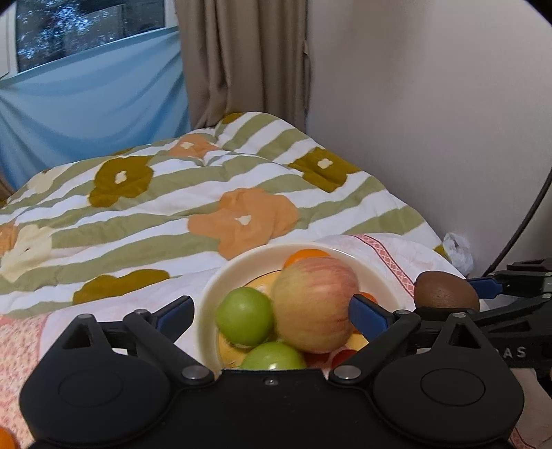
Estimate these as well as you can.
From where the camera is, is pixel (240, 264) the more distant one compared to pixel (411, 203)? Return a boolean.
False
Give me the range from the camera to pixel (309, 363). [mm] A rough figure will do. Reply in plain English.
It's roughly 195mm from the lens.
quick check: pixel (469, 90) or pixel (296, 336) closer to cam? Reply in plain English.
It looks like pixel (296, 336) is nearer.
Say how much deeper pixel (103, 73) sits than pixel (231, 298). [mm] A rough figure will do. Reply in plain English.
Approximately 654mm.
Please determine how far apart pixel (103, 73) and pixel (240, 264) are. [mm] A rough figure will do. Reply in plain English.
I'd say 1306mm.
